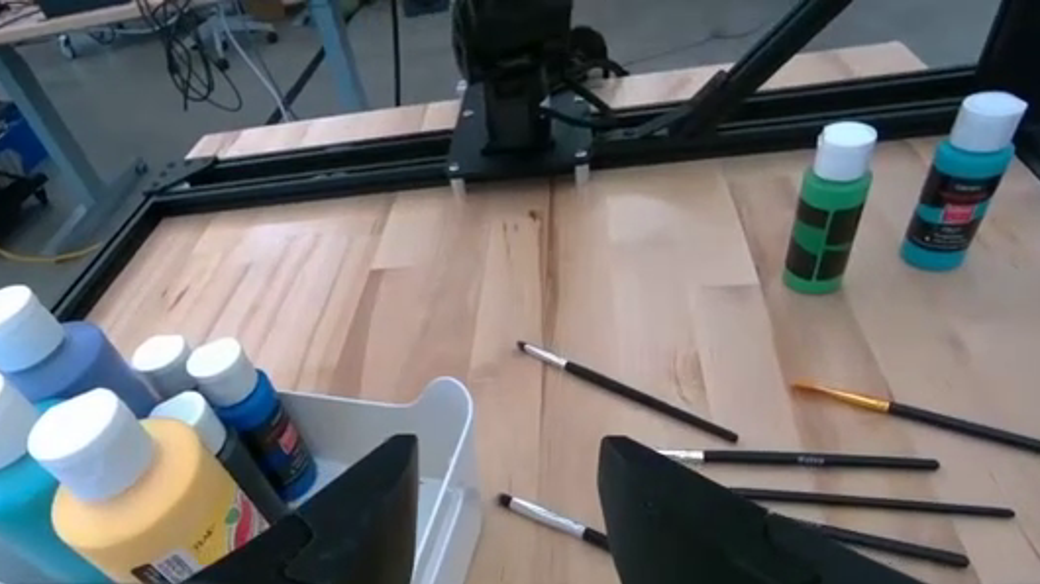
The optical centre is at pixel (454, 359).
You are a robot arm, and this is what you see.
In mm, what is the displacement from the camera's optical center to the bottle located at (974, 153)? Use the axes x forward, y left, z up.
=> 339, -281, 111
